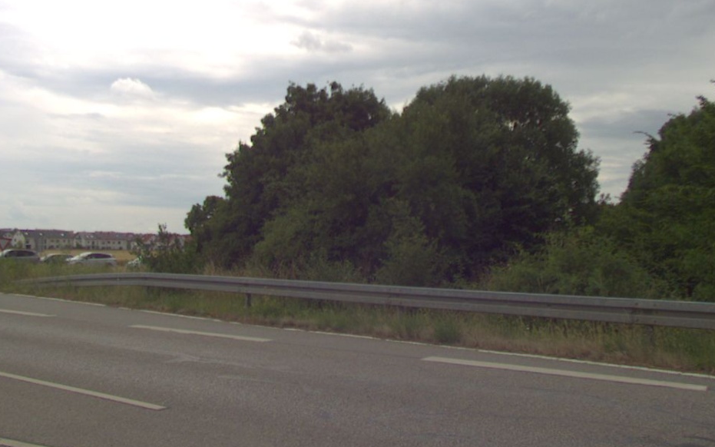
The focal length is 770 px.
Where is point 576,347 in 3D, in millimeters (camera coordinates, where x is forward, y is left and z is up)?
(9903, -2720, -1521)

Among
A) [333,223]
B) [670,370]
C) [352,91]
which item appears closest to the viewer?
[670,370]

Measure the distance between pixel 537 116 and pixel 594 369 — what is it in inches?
1006

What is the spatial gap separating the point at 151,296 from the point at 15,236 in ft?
82.0

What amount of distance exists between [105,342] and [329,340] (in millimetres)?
3376

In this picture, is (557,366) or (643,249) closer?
(557,366)

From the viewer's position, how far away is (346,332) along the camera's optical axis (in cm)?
1222

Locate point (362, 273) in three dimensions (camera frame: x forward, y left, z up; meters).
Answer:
(20.76, -0.12, -1.30)

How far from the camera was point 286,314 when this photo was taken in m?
14.6

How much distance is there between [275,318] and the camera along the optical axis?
45.3ft

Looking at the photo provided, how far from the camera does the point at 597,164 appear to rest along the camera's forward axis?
110 ft

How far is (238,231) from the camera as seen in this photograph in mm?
30736

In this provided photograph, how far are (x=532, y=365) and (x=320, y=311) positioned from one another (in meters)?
5.27

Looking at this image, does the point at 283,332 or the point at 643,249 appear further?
the point at 643,249

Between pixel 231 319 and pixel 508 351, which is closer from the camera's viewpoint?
pixel 508 351

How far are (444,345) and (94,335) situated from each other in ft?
18.5

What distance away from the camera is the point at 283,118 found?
36442 millimetres

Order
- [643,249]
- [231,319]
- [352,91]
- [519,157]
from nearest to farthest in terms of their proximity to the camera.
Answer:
[231,319] < [643,249] < [519,157] < [352,91]

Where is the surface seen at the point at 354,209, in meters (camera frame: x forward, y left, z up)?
(21.08, 0.12, 0.38)

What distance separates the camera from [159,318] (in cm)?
1494

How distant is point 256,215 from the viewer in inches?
1207

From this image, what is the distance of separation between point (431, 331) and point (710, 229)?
7162 mm

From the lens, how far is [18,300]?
64.3ft
